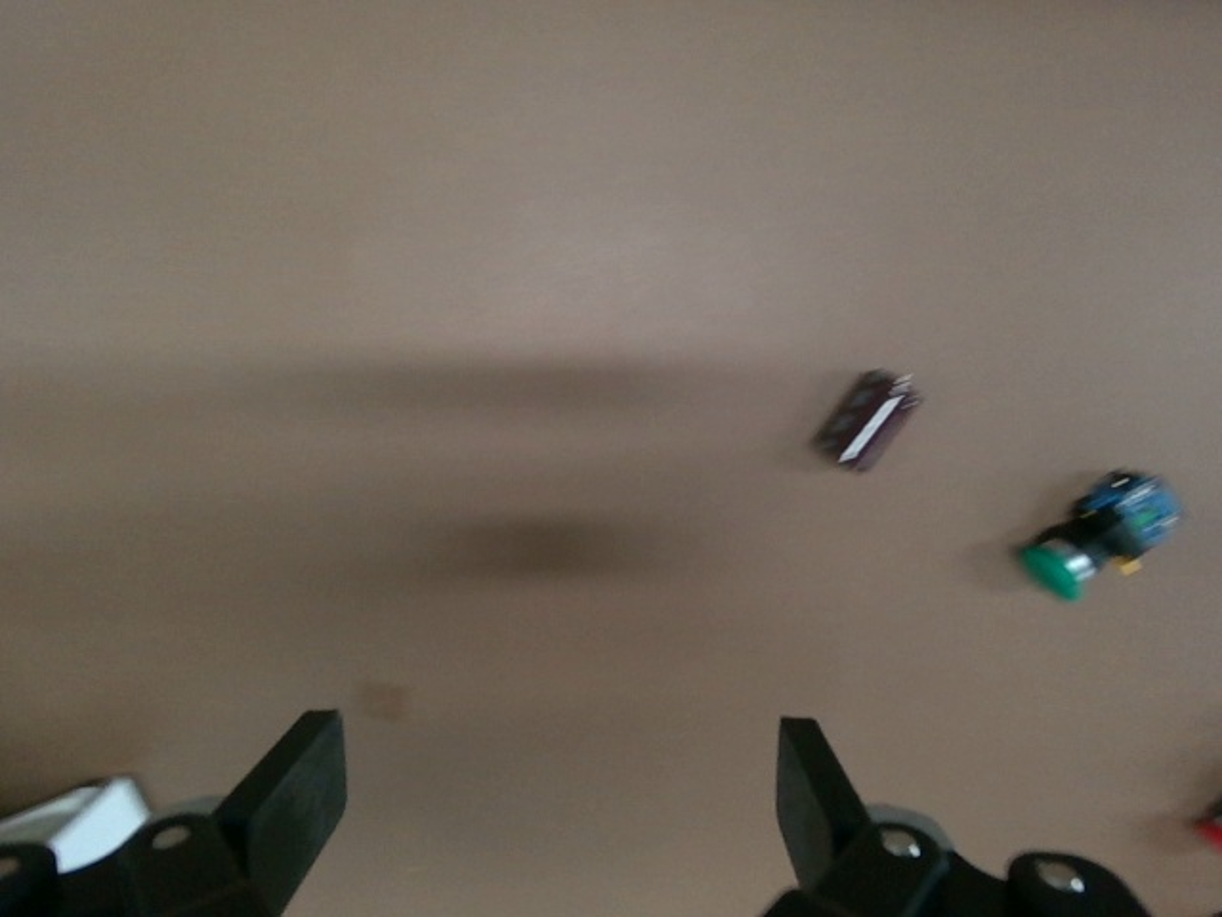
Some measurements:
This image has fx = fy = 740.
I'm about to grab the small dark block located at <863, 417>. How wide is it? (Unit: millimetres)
around 36 millimetres
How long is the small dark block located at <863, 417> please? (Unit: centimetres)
around 5.8 centimetres
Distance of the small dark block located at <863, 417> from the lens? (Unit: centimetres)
around 39.3 centimetres
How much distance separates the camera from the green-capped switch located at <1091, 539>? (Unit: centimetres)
around 41.2 centimetres
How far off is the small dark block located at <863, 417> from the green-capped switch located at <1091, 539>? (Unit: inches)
around 6.0 inches
